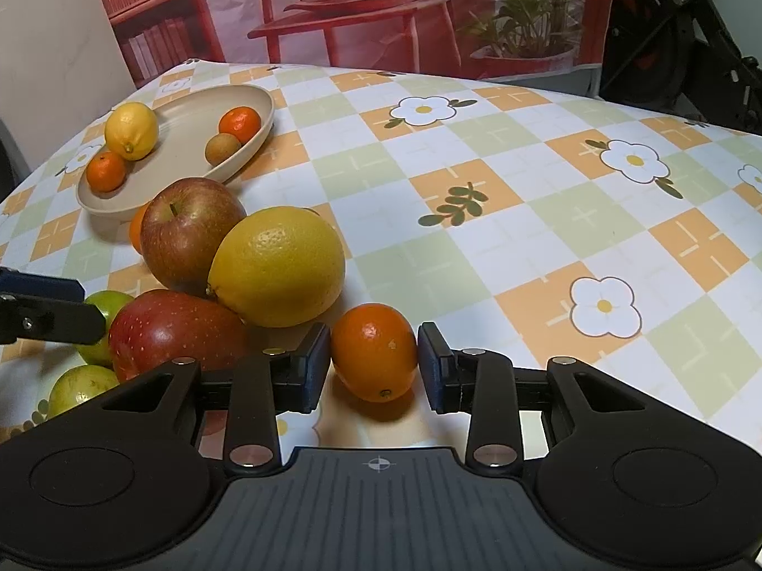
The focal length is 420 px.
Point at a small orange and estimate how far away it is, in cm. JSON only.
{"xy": [373, 351], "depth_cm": 13.3}
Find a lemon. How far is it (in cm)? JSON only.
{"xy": [277, 265], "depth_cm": 17.2}
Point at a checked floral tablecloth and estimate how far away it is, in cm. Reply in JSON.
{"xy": [560, 210], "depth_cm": 23.7}
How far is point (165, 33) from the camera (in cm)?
70.7
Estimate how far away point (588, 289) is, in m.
0.192
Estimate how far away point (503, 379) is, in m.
0.083
